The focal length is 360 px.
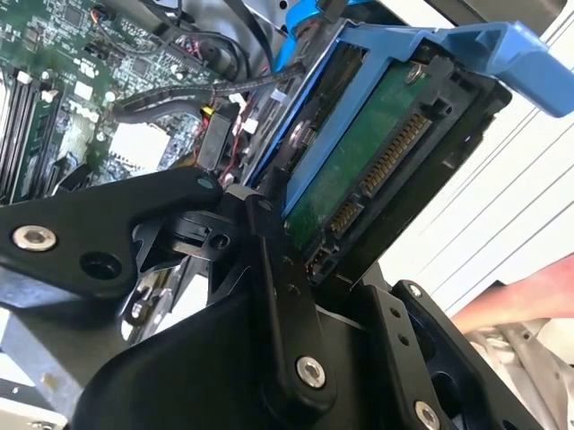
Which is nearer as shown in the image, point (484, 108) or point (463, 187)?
point (484, 108)

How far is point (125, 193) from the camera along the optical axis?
0.09m

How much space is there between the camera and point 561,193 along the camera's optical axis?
1.255 ft

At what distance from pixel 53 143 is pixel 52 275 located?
0.34m

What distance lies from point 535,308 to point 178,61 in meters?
0.65

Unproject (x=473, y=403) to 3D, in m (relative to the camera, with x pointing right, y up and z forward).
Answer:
(0.047, -0.047, 0.087)

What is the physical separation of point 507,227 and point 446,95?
39.1 centimetres

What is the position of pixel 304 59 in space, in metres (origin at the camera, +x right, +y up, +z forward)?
(0.010, 0.086, 0.197)

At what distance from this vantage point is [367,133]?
0.11 metres

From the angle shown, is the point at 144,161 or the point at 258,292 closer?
the point at 258,292

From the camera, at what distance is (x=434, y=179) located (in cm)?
9.2

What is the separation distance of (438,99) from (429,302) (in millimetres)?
65

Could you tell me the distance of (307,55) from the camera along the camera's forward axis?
196 mm

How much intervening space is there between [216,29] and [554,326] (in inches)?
36.73

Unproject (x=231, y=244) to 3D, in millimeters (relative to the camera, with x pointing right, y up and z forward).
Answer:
(-17, -9, 109)

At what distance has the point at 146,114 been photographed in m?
0.15

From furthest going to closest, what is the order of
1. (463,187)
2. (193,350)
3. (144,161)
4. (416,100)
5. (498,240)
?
(498,240) → (463,187) → (144,161) → (416,100) → (193,350)

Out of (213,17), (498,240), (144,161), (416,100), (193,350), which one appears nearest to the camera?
(193,350)

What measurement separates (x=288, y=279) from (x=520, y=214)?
16.08 inches

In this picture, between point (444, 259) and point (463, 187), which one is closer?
point (463, 187)

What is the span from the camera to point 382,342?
8.6cm

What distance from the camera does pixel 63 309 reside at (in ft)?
0.20

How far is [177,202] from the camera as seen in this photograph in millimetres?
96
